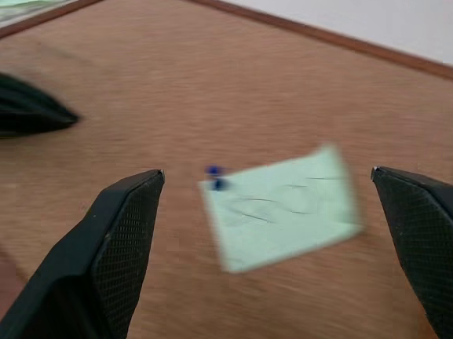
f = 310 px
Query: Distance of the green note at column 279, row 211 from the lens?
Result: 5.9 inches or so.
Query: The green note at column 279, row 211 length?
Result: Roughly 2.9 inches at its longest.
